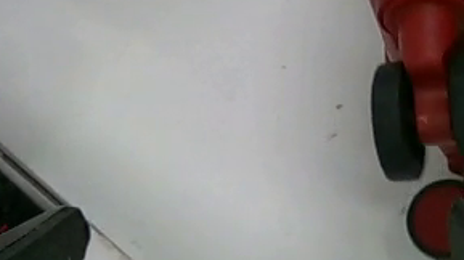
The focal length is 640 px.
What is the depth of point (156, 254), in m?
0.540
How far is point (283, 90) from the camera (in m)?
0.562
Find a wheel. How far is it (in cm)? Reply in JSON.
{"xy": [400, 146], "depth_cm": 27.4}
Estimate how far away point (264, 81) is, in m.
0.573
